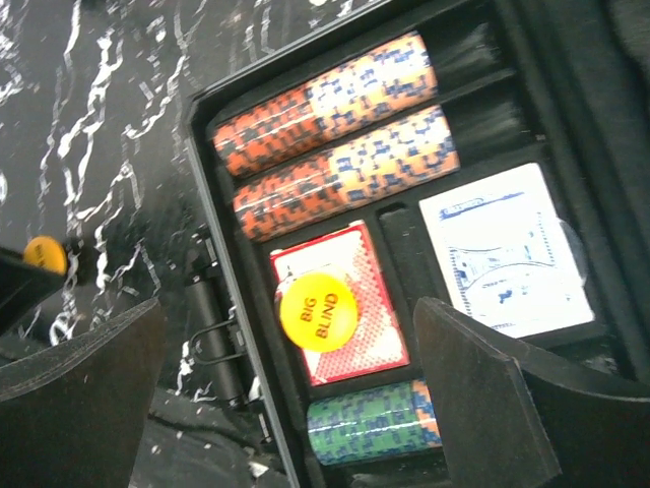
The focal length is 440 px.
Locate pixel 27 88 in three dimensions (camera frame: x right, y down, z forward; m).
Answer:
(-0.274, -0.143, 0.387)

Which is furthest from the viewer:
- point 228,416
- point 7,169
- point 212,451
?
point 7,169

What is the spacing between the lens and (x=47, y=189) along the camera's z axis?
0.383 metres

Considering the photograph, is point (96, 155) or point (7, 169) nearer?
point (96, 155)

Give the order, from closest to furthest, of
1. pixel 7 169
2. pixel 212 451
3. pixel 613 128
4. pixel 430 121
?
1. pixel 613 128
2. pixel 430 121
3. pixel 212 451
4. pixel 7 169

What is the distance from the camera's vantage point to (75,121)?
0.372 m

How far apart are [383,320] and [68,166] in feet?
1.003

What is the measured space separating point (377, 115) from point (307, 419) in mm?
191

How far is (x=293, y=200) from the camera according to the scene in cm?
26.7

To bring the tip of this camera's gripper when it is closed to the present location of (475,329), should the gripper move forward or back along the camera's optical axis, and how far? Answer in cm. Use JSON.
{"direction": "back", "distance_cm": 3.9}

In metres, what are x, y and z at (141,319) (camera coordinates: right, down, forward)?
(-0.052, 0.022, 0.122)

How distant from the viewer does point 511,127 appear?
25.7cm

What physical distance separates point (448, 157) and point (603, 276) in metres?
0.098

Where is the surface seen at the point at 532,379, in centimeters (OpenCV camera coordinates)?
(3.6, 2.4, 7.9)

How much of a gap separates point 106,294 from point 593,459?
1.243 ft

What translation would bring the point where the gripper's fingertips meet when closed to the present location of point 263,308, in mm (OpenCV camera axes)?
(-28, 21, 133)

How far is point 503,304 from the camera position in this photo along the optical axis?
9.98 inches

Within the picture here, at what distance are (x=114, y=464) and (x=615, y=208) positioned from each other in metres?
0.229

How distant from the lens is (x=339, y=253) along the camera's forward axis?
0.914 feet

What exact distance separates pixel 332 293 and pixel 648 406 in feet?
0.712

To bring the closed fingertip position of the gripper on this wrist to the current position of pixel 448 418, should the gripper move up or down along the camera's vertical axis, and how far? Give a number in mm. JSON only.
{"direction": "down", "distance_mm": 26}

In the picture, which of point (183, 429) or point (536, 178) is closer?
point (536, 178)

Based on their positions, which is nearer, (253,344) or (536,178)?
(536,178)

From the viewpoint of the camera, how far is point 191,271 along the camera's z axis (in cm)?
32.4

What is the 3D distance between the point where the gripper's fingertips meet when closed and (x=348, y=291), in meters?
0.120

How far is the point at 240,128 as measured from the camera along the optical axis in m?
0.276

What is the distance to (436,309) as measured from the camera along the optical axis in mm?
129
